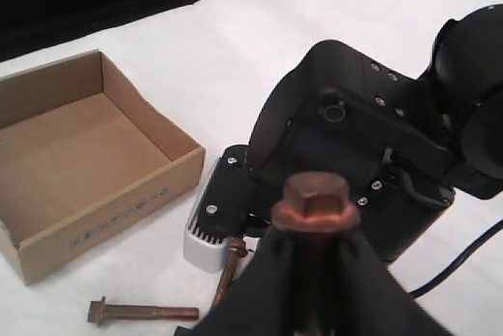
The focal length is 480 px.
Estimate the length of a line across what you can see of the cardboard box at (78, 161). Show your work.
True size ≈ 16.5 cm
Edge pixels: (25, 71), (121, 232)
Apparent size = sqrt((121 - 25)^2 + (232 - 71)^2) = 187 px
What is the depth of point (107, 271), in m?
0.35
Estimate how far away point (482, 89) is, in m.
0.19
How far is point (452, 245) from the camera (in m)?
0.46
